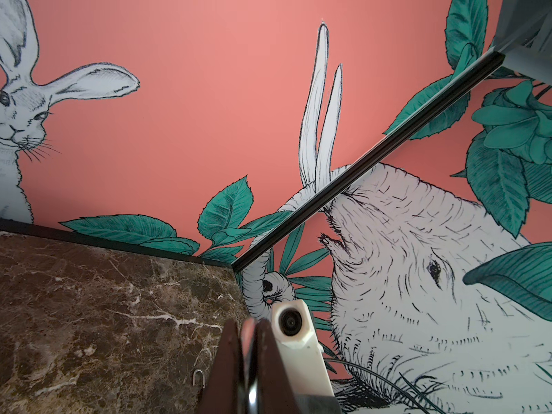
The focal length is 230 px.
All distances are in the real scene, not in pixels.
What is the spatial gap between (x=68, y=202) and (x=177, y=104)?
24.6 cm

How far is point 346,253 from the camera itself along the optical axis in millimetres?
715

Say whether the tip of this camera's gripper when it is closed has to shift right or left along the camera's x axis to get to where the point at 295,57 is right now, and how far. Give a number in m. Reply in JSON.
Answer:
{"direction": "right", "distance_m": 0.043}

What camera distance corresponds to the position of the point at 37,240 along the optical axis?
0.324m

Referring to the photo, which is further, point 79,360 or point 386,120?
point 386,120

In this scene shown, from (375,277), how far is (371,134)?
0.373 meters

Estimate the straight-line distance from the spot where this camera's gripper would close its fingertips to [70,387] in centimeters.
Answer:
34.4

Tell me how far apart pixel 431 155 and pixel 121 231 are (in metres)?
0.810

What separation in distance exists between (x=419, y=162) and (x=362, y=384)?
0.565 metres

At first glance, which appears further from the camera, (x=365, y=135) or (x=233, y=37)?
(x=365, y=135)

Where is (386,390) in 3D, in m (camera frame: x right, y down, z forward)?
(0.255, 0.403, 0.590)

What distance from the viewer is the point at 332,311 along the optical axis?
2.253ft

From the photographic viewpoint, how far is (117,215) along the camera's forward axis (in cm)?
43.4

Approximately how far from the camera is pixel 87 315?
33.0cm

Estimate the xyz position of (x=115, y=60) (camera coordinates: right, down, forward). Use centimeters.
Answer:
(-20.5, -17.4, 27.1)

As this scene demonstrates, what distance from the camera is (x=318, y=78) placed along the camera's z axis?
465 millimetres

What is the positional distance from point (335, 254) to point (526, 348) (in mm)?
394

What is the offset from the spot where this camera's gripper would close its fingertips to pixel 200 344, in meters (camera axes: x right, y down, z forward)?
(-0.150, 0.222, 0.388)

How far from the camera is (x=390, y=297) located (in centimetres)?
63.7

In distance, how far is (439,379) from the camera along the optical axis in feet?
1.829

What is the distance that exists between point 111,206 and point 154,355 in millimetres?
263

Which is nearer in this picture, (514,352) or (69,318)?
(69,318)

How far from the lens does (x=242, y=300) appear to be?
72.1cm

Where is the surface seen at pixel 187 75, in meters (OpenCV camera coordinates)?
(-0.133, -0.184, 0.329)

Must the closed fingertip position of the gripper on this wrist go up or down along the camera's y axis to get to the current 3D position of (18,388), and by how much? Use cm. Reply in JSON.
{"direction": "down", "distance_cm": 14.0}

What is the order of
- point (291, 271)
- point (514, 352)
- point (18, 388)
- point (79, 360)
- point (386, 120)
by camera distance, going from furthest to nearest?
1. point (291, 271)
2. point (386, 120)
3. point (514, 352)
4. point (79, 360)
5. point (18, 388)

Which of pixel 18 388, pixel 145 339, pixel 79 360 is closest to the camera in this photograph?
pixel 18 388
